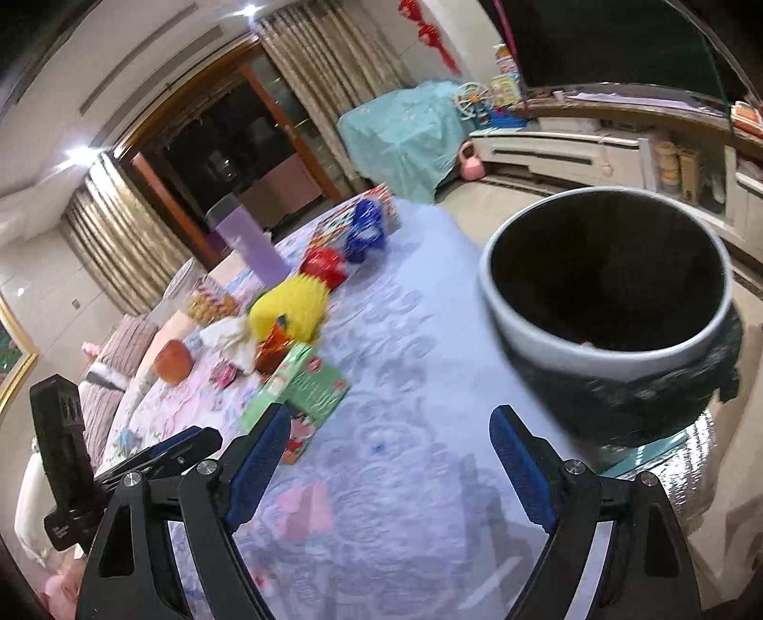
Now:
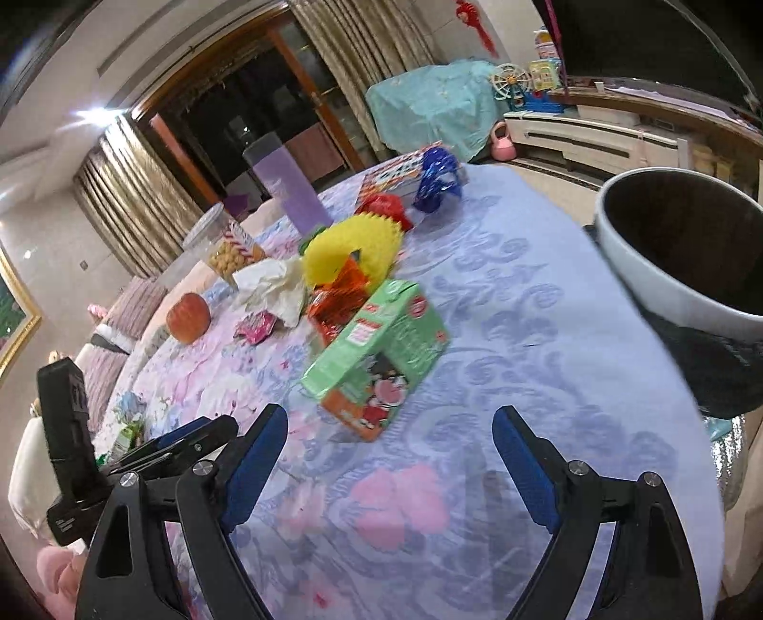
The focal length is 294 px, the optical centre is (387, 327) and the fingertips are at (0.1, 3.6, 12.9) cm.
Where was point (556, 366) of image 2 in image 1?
[421, 407]
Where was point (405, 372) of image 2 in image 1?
[311, 413]
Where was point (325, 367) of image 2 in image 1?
[252, 412]
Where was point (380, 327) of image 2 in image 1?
[285, 382]
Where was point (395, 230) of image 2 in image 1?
[319, 290]
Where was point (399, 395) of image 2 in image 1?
[309, 430]
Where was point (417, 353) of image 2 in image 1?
[320, 398]
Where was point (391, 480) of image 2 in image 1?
[301, 493]
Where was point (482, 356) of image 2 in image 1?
[371, 399]
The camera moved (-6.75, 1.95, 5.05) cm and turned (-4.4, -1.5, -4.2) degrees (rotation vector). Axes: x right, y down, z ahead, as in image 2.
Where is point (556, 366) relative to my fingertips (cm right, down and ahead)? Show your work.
Same point in image 1: (421, 407)
Lens distortion: too large to triangulate
Depth by eye ≈ 13.8 cm
Right of the camera ≈ 9.0 cm
Down from the camera ≈ 2.1 cm
Offset = (right, down, depth) - fingertips = (9.0, 2.1, 13.8) - (0.1, 3.6, 12.9) = (8.9, -1.5, 0.9) cm
Between the fingers? no
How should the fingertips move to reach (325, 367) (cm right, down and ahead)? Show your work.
Same point in image 1: (252, 412)
Lens distortion: too large to triangulate
Depth by eye ≈ 15.6 cm
Right of the camera = (x - centre x) · depth / focal length = (325 - 387) · 15.6 / 294 = -3.3 cm
Down from the camera = (y - centre y) · depth / focal length = (367 - 327) · 15.6 / 294 = 2.1 cm
Offset = (right, down, depth) - fingertips = (-3.3, 2.1, 15.6) - (0.1, 3.6, 12.9) = (-3.4, -1.5, 2.7) cm
Between the fingers? no
